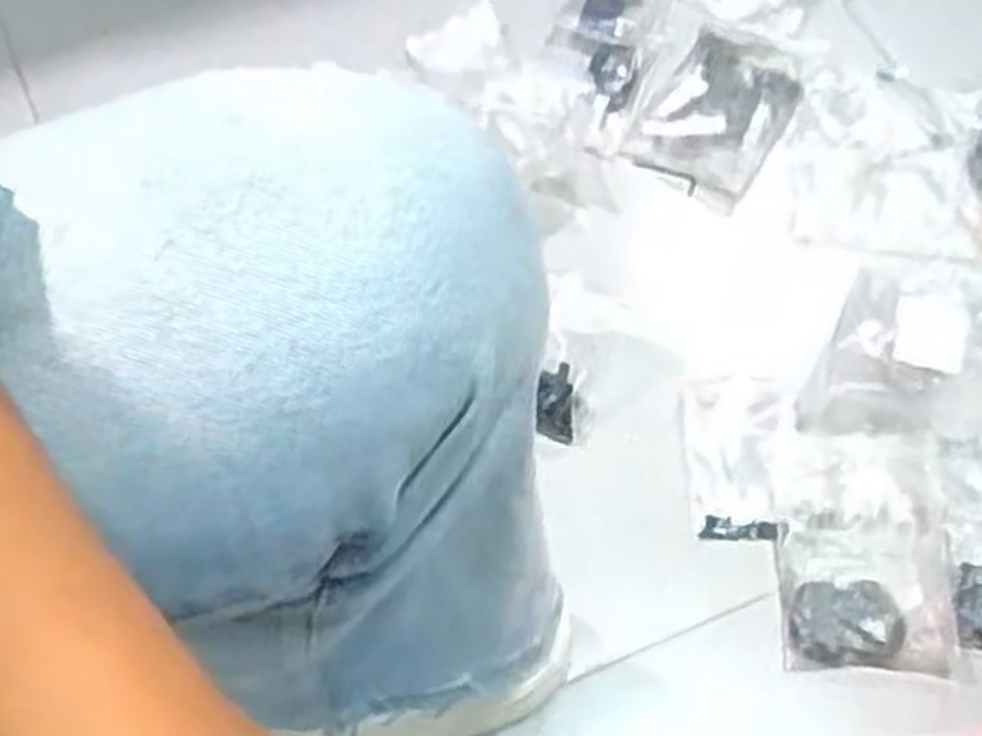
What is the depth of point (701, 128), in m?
0.80
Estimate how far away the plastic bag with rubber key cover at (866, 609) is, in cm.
66.3
